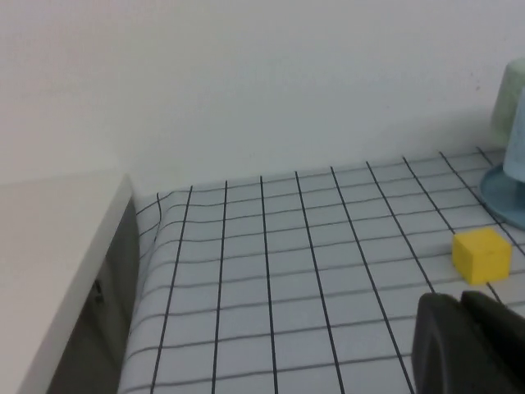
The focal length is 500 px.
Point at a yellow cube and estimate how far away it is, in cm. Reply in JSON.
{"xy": [481, 255], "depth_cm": 47.8}
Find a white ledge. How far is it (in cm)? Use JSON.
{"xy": [49, 247], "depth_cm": 59.7}
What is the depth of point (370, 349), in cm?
43.3
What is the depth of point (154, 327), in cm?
49.4
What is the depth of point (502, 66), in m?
0.700
